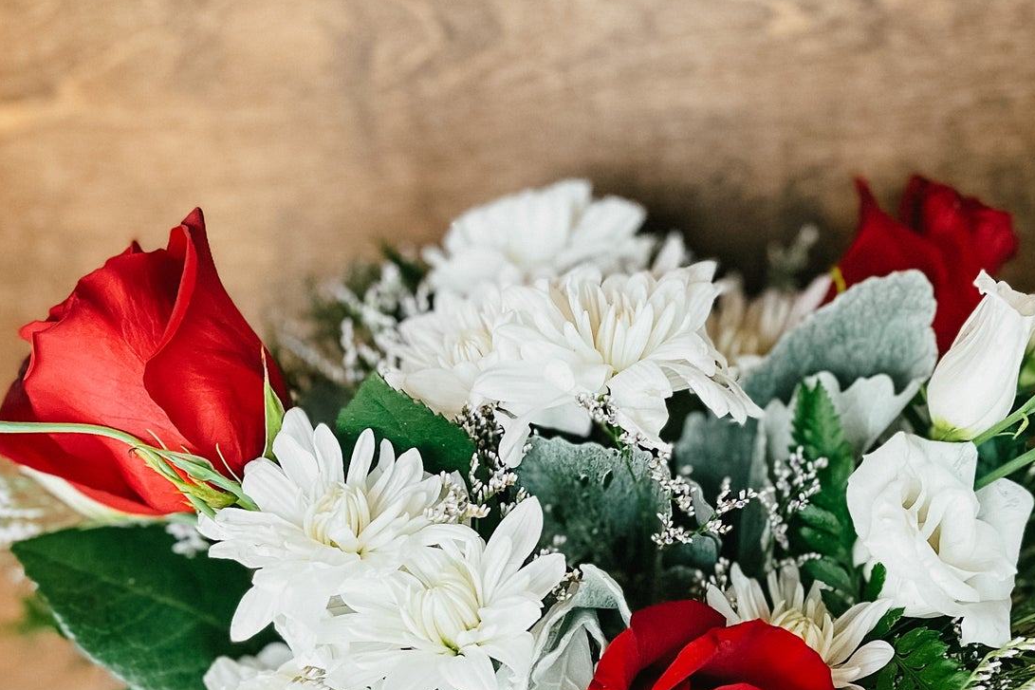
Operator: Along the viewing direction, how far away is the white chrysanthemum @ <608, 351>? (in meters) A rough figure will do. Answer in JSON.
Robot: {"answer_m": 0.36}
